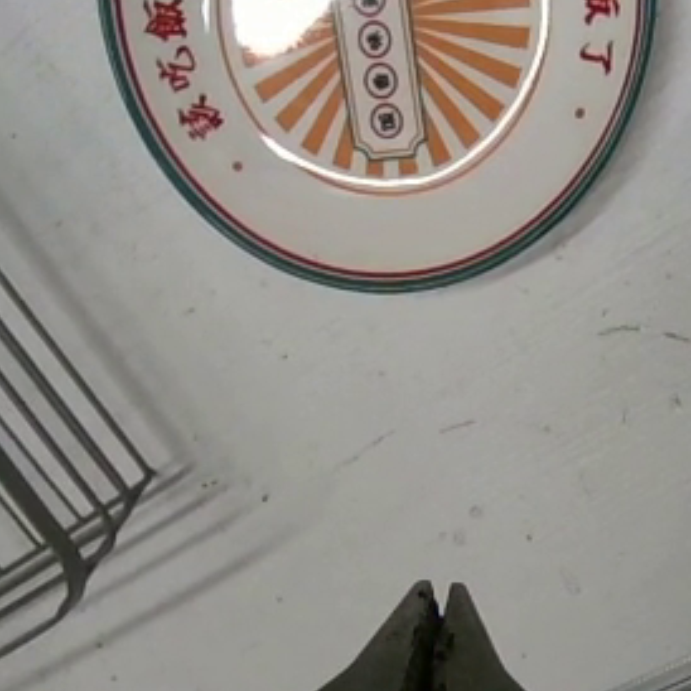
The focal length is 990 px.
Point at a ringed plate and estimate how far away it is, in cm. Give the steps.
Location: (382, 71)
Edge pixels: (119, 83), (639, 83)
Size in pixels = 639 − 119 = 520 px
Physical size ≈ 19.3 cm
Distance from the camera = focal length × physical size ÷ size in pixels = 990 × 19.3 ÷ 520 = 36.7 cm
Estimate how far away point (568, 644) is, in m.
0.454
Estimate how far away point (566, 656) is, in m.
0.456
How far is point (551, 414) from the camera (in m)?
0.410
